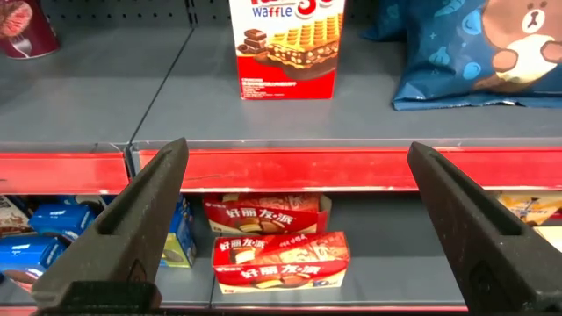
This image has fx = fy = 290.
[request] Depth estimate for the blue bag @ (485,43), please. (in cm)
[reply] 25.3 centimetres
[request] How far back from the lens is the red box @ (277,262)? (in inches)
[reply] 19.9 inches
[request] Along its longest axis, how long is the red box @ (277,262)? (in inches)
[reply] 9.4 inches
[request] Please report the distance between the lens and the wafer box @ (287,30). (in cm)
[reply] 27.4 centimetres
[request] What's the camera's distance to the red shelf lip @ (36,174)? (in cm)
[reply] 26.0 centimetres
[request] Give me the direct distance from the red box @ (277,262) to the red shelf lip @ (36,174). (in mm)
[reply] 370 millimetres
